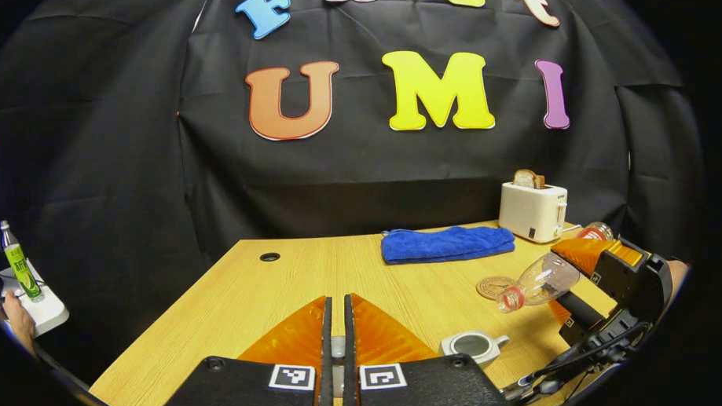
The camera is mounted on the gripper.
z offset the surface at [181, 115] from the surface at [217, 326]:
0.357 metres.
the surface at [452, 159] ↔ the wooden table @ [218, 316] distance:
0.759 metres.
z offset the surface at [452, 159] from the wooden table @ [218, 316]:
0.408 metres.
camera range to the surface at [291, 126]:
0.725 metres.
